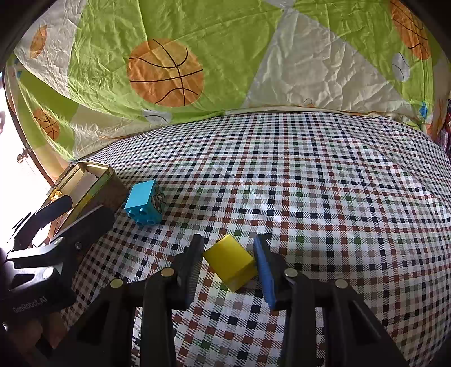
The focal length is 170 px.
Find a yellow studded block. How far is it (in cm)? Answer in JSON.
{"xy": [230, 261], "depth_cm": 10.4}
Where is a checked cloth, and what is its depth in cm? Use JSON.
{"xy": [348, 196], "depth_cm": 14.7}
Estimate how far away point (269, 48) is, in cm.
20.3
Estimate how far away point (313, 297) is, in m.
0.057
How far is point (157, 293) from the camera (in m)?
0.061
